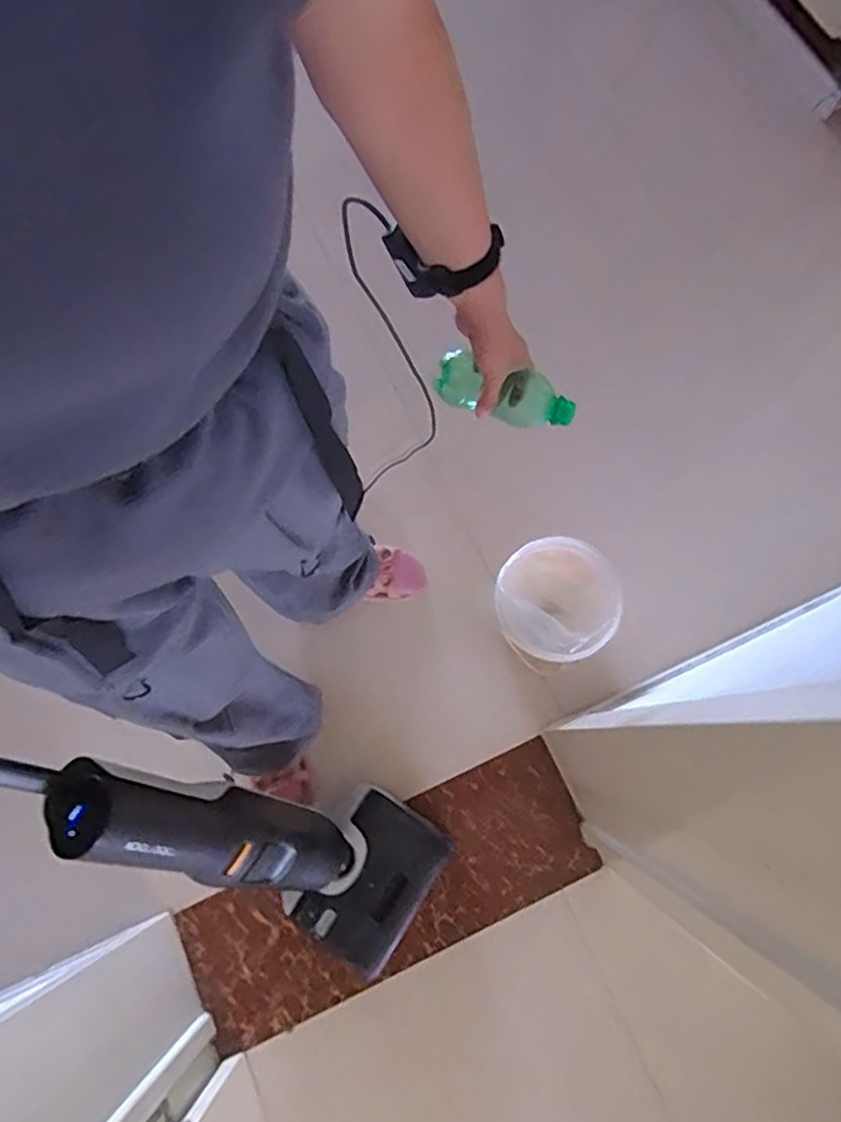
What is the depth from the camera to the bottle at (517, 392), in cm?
71.7
